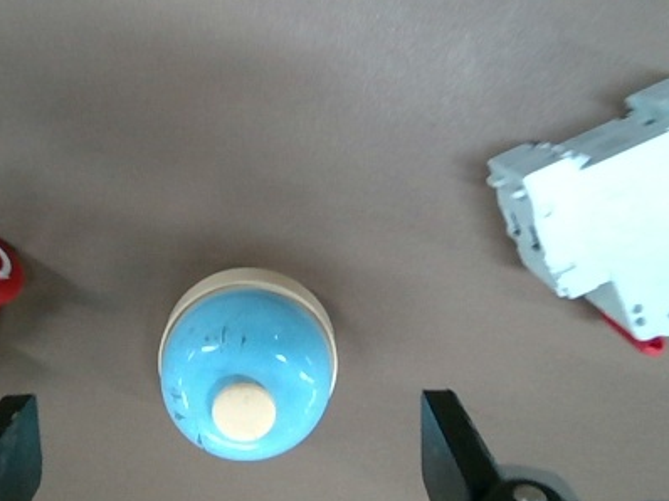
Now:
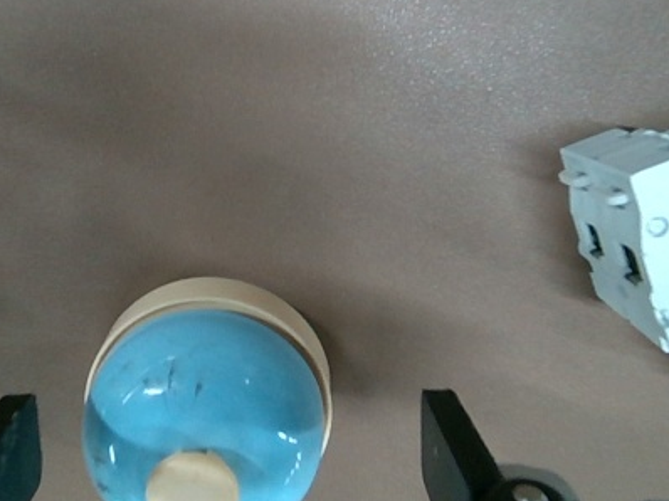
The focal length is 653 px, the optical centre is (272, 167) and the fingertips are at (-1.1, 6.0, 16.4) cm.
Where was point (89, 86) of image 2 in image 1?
[147, 132]
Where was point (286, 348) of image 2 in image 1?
[302, 314]
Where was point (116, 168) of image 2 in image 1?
[171, 192]
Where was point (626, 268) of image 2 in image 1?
[532, 241]
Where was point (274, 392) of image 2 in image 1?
[296, 344]
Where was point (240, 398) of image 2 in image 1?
[272, 348]
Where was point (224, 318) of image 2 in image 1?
[257, 294]
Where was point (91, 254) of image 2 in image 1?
[155, 257]
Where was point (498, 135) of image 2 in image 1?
[443, 152]
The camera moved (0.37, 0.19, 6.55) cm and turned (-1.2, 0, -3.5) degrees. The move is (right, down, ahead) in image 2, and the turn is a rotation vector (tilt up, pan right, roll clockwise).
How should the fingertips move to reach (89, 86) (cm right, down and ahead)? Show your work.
In image 1: (147, 132)
Lens distortion: small
Without the rotation = (147, 132) rotated by (1.2, 0, 3.5) degrees = (150, 111)
Disparity in x = 150 - 89 = 61 px
Pixels from centre = 150 - 272 = -122 px
Depth = (focal length * move right - pixels from centre * move ahead) / disparity = (653 * 0.37 - (-122) * 6.55) / 61 = (241.61 - (-799.1)) / 61 = 1040.71 / 61 = 17.1 cm
Right of the camera = (x - centre x) * depth / focal length = (89 - 272) * 17.1 / 653 = -4.8 cm
Down from the camera = (y - centre y) * depth / focal length = (86 - 167) * 17.1 / 653 = -2.1 cm
From the fingertips = (right, down, depth) - fingertips = (-4.8, -2.1, 17.1) - (-1.1, 6.0, 16.4) = (-3.7, -8.1, 0.7) cm
Would closing now pinch that exact spot? no
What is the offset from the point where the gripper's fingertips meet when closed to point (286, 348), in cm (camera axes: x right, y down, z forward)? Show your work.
In image 1: (302, 314)
Lens distortion: small
Without the rotation = (302, 314) rotated by (1.2, 0, 3.5) degrees = (293, 301)
Disparity in y = 301 - 348 = -47 px
Pixels from centre = 301 - 167 = 134 px
Depth = (focal length * move down - pixels from centre * move ahead) / disparity = (653 * 0.19 - 134 * 6.55) / (-47) = (124.07 - 877.7) / (-47) = -753.63 / (-47) = 16.0 cm
Right of the camera = (x - centre x) * depth / focal length = (286 - 272) * 16.0 / 653 = 0.3 cm
Down from the camera = (y - centre y) * depth / focal length = (348 - 167) * 16.0 / 653 = 4.4 cm
From the fingertips = (right, down, depth) - fingertips = (0.3, 4.4, 16.0) - (-1.1, 6.0, 16.4) = (1.4, -1.6, -0.4) cm
Would closing now pinch that exact spot? maybe
